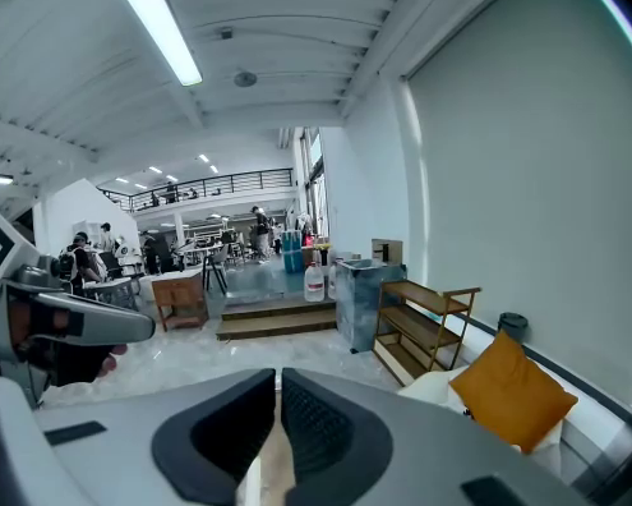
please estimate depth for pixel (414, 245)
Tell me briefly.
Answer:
Estimated at 167cm.
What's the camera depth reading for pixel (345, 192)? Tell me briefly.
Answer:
Roughly 290cm.
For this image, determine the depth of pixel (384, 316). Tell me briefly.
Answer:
Looks like 149cm.
